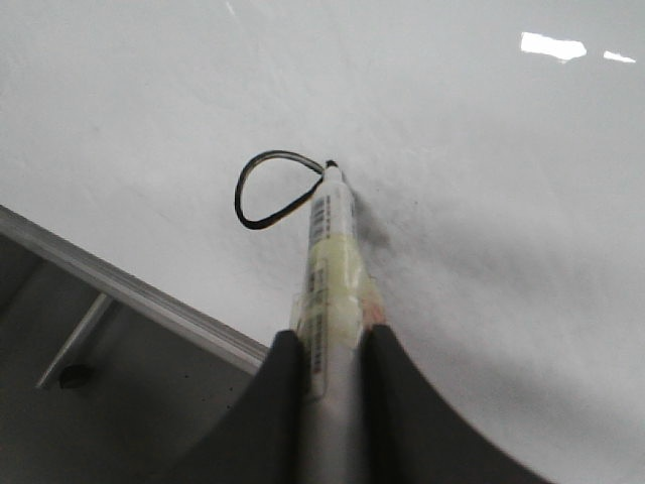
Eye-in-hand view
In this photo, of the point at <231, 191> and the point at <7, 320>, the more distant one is the point at <7, 320>.
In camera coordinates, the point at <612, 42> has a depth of 5 in.
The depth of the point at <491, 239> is 7 in.
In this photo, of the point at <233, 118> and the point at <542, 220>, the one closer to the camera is the point at <542, 220>.
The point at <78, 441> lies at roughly 44 in from the camera.
